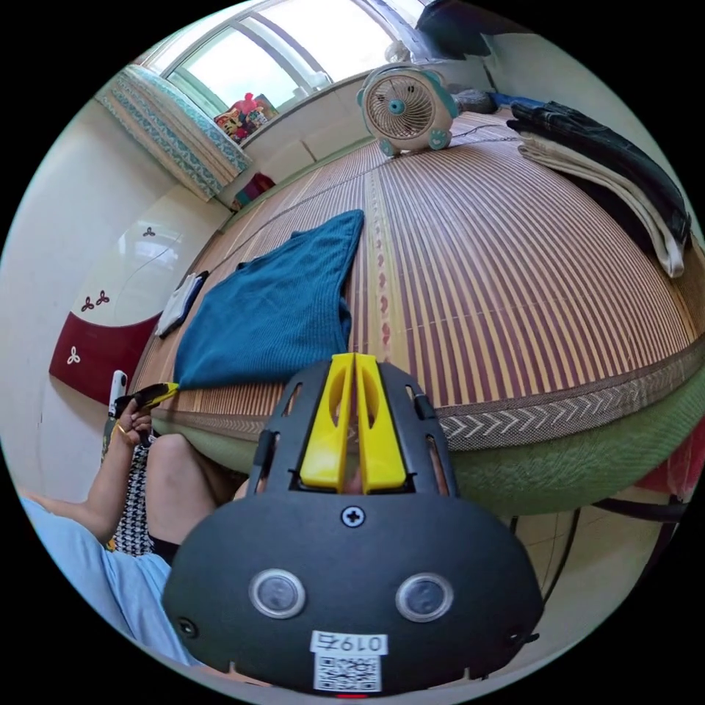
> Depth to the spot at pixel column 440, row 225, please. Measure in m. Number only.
0.301
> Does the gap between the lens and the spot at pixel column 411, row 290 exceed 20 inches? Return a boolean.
false
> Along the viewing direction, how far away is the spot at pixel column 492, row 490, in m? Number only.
0.155
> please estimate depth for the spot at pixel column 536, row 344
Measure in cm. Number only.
16.7
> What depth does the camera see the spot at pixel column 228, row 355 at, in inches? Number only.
15.7
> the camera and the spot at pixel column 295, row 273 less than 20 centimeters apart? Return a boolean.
false
